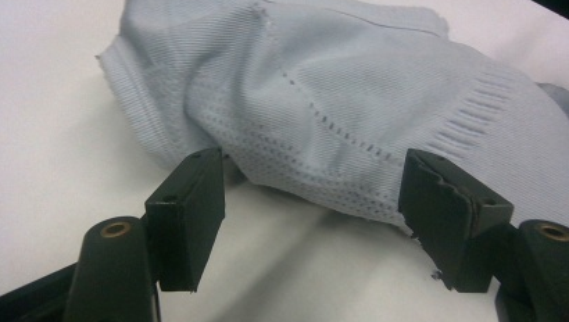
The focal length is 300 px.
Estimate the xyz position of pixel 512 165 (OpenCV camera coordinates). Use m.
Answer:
(0.093, 0.002, 0.121)

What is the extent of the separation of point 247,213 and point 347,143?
0.229 feet

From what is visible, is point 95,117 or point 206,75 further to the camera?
point 95,117

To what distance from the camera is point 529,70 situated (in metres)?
0.268

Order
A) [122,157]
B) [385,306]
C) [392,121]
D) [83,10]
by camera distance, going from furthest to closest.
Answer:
[83,10] → [122,157] → [385,306] → [392,121]

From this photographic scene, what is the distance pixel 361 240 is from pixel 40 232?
0.158 metres

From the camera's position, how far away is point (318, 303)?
143mm

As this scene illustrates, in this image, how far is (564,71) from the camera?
0.275 meters

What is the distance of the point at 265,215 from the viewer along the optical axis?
6.36 inches

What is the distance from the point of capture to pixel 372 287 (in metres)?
0.150

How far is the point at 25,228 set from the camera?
5.56 inches

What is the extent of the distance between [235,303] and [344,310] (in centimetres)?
5.2

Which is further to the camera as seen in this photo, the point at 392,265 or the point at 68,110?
the point at 68,110

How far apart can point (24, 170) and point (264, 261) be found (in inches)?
5.22

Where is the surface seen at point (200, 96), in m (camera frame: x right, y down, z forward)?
(-0.036, -0.027, 0.128)

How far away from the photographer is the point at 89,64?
198 mm

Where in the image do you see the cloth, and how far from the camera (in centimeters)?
(325,97), 11.9 centimeters

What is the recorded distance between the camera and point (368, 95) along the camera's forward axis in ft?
0.415
